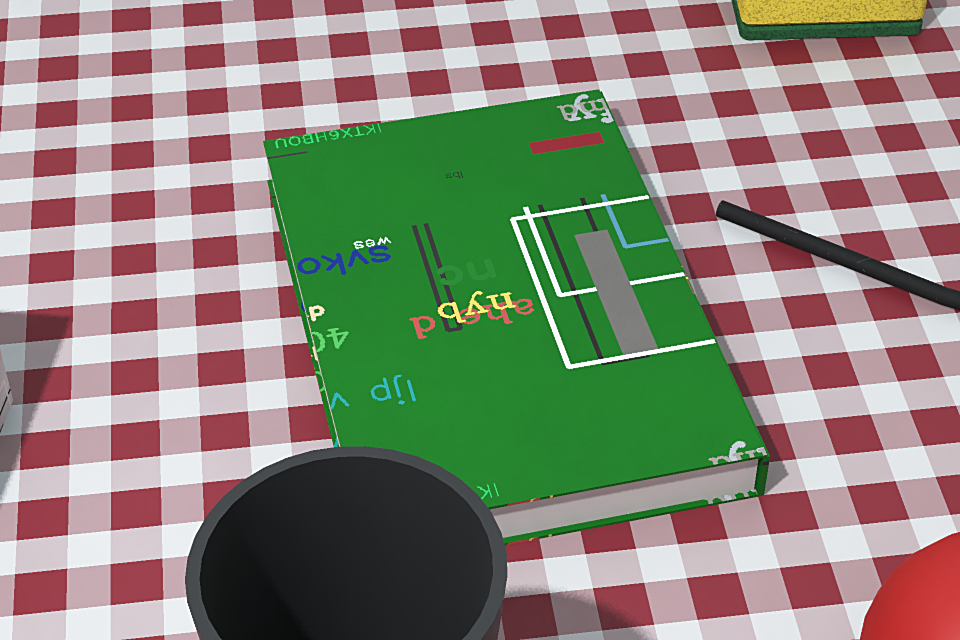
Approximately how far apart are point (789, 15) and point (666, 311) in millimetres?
169

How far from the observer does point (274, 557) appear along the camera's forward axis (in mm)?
433

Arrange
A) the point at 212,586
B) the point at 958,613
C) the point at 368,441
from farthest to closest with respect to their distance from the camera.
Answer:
the point at 368,441 > the point at 958,613 > the point at 212,586

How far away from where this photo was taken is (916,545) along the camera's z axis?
54.7cm

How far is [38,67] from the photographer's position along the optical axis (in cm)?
70.4

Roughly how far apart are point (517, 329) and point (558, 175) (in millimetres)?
72

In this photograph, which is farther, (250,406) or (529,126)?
(529,126)

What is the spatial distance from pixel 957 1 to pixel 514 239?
22.8 cm

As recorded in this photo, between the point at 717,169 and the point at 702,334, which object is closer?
the point at 702,334

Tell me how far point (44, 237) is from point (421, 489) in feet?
0.852

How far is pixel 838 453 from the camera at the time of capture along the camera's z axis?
1.874ft

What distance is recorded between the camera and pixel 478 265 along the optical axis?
60.2cm

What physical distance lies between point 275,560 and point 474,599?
0.046 meters

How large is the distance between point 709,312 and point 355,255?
113 millimetres

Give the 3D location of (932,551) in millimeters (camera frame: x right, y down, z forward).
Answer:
(111, 57, 475)

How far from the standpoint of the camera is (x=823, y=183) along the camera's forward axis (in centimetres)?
65.7

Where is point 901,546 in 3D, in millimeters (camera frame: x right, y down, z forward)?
(119, 64, 546)

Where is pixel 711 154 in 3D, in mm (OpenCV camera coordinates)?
(80, -57, 668)

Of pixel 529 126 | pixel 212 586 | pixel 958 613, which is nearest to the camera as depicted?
pixel 212 586

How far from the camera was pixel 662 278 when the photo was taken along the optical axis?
59.8 centimetres

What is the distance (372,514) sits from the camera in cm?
43.4

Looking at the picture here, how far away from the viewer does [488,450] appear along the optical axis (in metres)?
0.548
